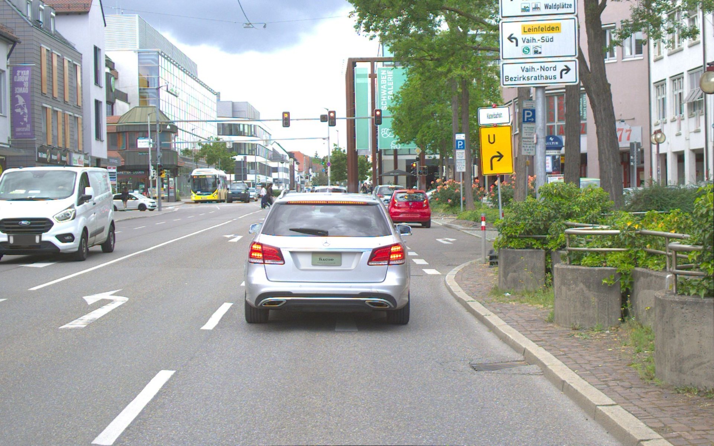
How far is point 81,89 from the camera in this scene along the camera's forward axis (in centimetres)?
6733

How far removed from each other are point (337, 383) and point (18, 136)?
47155 mm

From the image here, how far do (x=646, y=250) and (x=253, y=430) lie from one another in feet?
19.2

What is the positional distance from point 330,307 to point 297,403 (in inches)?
155

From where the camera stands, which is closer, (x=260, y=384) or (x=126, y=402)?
(x=126, y=402)

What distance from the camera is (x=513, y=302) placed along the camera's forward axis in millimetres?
16074

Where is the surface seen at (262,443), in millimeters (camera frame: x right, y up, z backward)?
(-545, -1326, -7542)

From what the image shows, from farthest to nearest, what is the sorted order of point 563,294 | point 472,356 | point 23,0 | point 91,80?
point 91,80, point 23,0, point 563,294, point 472,356

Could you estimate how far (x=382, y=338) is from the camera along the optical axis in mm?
13009

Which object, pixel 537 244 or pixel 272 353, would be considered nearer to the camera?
pixel 272 353

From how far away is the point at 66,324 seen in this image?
13.8 m

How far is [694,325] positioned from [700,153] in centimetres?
5597

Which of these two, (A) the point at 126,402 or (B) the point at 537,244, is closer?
(A) the point at 126,402

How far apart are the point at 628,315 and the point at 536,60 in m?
12.9

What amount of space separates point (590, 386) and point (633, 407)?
1.01 m

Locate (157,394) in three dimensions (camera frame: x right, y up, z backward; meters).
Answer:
(-1.45, -1.29, -9.34)

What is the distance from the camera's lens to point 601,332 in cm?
1259

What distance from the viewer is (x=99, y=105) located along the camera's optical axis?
7321 centimetres

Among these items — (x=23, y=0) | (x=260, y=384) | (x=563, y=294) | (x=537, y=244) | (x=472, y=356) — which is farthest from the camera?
(x=23, y=0)

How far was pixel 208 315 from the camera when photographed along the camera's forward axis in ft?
48.9

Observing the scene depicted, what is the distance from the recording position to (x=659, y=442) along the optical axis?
284 inches

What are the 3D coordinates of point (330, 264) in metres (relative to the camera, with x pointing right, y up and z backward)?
(-0.24, -0.47, -13.10)

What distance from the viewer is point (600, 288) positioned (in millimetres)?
12685
